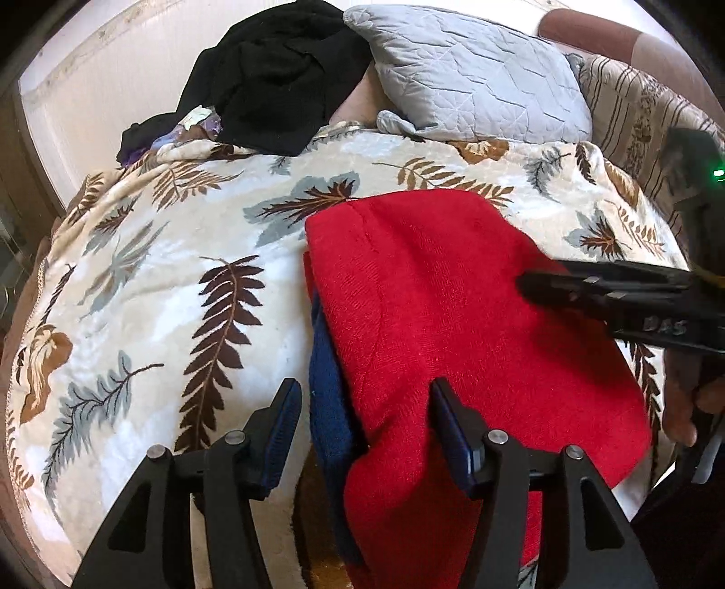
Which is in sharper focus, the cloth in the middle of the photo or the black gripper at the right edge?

The cloth in the middle

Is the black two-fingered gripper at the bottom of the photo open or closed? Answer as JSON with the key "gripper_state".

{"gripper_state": "open"}

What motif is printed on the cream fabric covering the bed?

Leaves

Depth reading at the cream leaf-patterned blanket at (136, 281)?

The camera is 210 mm from the cream leaf-patterned blanket at (136, 281).

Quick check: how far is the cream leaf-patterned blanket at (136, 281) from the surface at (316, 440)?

Around 246 mm.

